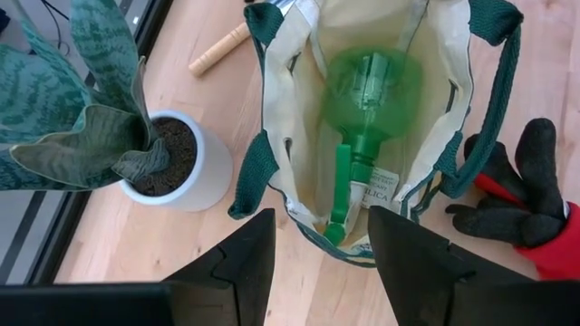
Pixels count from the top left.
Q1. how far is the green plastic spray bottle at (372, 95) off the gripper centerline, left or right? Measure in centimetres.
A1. right by 5.7

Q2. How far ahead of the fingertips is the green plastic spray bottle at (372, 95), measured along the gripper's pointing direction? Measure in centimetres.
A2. 16.0

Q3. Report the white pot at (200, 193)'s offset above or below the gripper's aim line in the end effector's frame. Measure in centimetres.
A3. down by 6.9

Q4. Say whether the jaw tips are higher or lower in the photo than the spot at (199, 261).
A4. higher

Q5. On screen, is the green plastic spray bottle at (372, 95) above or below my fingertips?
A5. above

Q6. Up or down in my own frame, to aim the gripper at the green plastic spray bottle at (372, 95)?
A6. up

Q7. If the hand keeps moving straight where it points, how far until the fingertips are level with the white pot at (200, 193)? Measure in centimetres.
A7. 16.5

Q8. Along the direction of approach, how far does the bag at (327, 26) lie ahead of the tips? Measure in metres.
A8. 0.165

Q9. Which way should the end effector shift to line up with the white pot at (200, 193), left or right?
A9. left

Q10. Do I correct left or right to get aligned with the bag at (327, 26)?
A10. right

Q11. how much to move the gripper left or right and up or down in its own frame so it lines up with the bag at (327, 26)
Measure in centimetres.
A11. right by 1.8; up by 8.1

